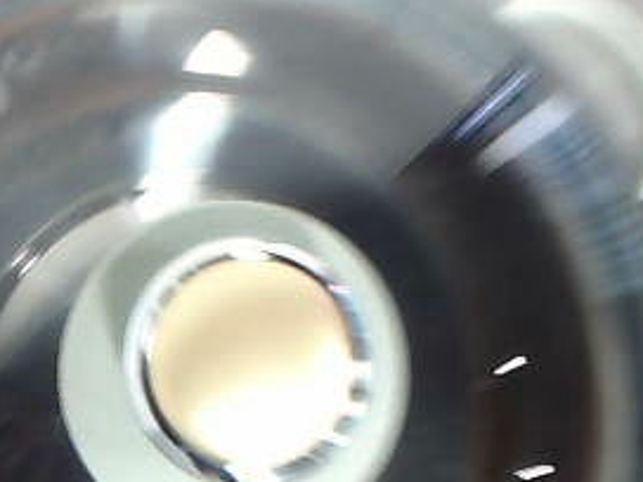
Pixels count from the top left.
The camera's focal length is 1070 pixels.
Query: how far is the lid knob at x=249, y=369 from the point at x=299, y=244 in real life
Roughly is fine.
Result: Approximately 3cm.
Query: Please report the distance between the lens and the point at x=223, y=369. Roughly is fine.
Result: Looks like 20cm.
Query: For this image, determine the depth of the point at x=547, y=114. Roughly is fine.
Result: 29cm, roughly.
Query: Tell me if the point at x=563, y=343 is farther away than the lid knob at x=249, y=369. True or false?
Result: True.
